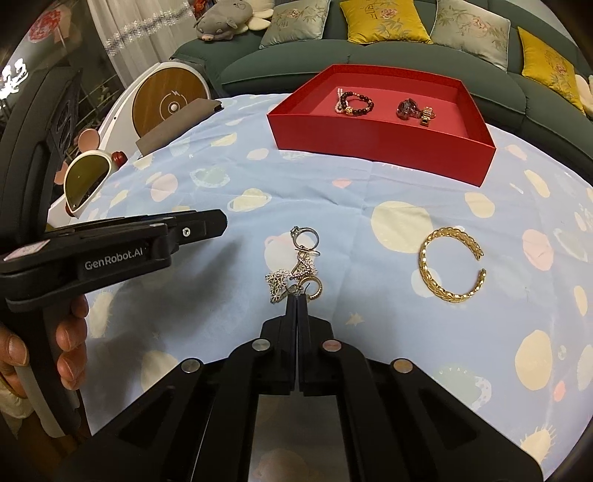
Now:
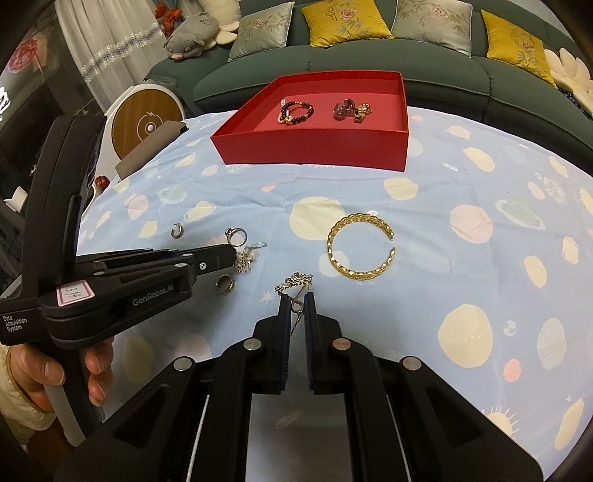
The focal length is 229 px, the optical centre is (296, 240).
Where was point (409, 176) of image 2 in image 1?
[484, 192]
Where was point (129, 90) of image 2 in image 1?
[154, 67]
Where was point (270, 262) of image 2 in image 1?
[352, 274]
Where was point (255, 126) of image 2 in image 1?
[310, 112]
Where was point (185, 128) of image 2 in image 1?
[220, 107]
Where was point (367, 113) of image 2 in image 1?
[431, 117]
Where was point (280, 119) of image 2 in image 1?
[338, 109]
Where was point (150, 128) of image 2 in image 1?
[174, 107]
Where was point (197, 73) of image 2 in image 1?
[227, 56]
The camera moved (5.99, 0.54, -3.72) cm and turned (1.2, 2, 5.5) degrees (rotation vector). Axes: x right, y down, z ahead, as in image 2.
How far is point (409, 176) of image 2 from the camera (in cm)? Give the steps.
In image 1: (484, 192)
Lens distortion: too large to triangulate
Estimated depth: about 21.1 cm
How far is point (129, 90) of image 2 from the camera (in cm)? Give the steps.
In image 1: (154, 67)
Lens distortion: too large to triangulate
Estimated depth: about 71.8 cm
